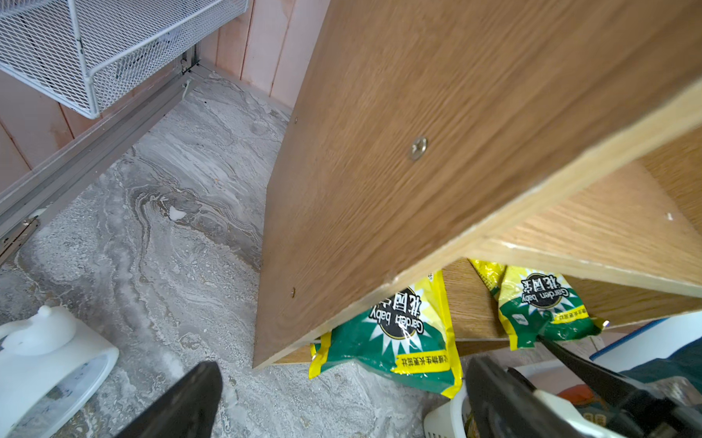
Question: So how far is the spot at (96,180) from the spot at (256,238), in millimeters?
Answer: 208 millimeters

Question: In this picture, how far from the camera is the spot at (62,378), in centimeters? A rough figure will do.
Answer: 18 centimeters

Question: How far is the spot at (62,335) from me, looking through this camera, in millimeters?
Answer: 187 millimeters

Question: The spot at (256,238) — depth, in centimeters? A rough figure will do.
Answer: 39 centimeters

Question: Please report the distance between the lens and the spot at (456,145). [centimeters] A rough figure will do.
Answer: 8 centimeters

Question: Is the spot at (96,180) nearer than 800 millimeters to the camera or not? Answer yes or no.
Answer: Yes

